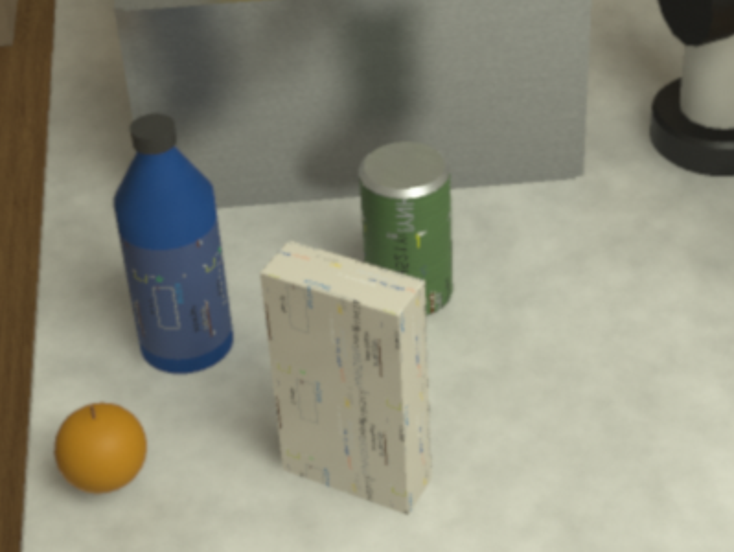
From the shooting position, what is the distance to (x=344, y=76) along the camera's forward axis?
1236 mm

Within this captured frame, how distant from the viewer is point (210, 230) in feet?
3.61

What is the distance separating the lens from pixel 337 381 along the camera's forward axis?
1.00 m

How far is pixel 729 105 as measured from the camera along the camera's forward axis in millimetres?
1287

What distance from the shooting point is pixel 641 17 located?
59.38 inches

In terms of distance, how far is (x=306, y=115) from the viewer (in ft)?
4.12

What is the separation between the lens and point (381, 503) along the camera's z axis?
105.1cm

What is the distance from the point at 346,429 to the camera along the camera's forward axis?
1.02 m
